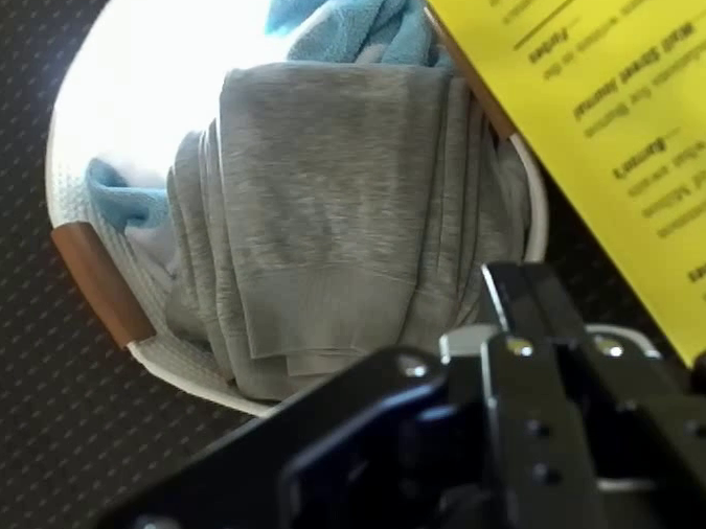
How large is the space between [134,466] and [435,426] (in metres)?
0.942

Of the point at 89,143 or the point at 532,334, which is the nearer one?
the point at 532,334

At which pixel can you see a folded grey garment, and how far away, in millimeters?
[340, 182], 569 millimeters

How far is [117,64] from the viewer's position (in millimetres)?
650

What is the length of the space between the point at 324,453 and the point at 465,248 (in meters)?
0.460

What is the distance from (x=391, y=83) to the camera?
0.586 m

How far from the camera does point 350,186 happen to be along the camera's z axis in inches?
22.31

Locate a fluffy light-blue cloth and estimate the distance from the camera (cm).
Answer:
[382,15], 64.9 cm

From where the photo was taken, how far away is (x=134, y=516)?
9.1 cm

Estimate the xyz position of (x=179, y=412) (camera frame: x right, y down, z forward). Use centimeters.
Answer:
(-21.6, 18.4, 97.2)

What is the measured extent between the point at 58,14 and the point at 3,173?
9.20 inches

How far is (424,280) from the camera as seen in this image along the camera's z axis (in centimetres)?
55.4

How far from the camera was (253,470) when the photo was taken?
0.321 ft

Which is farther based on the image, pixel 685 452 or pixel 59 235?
pixel 59 235

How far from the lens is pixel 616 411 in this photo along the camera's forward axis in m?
0.109

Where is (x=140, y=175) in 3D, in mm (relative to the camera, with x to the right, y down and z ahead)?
(-183, -78, 671)

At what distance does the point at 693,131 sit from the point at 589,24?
0.029 m

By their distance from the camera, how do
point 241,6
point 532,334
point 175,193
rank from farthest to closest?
point 241,6
point 175,193
point 532,334

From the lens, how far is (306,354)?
58.3 centimetres
